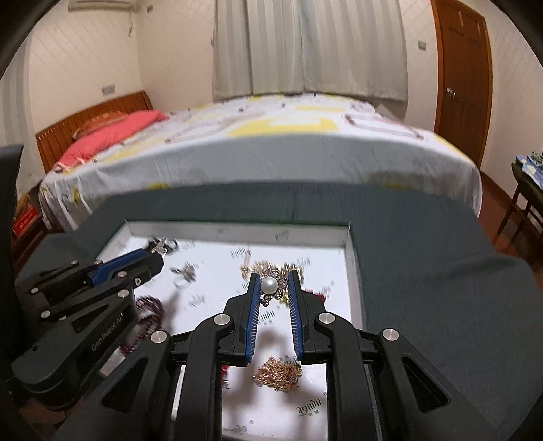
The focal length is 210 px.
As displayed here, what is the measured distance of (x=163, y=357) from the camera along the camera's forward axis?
5.1 cm

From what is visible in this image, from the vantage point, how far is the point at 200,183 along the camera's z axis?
0.461 m

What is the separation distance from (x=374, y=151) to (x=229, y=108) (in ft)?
3.294

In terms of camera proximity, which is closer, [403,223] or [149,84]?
[403,223]

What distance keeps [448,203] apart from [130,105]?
2376mm

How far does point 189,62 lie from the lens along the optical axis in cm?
143.9

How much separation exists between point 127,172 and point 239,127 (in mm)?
363

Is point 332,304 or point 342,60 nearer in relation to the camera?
point 332,304

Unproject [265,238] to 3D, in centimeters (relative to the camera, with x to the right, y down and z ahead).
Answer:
(-0.7, 2.1, 24.4)

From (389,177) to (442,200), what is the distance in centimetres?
13.0

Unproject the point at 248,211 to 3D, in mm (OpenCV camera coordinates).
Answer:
(-38, -15, 345)

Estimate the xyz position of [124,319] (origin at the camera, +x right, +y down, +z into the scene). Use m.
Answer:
(-0.075, 0.050, 0.078)

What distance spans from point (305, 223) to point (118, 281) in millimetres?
187

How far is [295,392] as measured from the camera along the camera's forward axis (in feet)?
0.383

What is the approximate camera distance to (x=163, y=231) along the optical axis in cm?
27.0

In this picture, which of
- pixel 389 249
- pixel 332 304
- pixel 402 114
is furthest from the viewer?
pixel 402 114

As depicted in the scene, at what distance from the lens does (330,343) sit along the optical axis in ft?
0.210

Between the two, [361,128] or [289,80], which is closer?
[361,128]

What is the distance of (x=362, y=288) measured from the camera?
156 millimetres

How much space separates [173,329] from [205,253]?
4.07 inches

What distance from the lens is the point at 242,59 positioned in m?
1.356

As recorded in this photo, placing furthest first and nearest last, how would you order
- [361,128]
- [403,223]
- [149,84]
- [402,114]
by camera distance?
[149,84], [402,114], [361,128], [403,223]

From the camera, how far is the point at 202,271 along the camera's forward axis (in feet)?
0.737
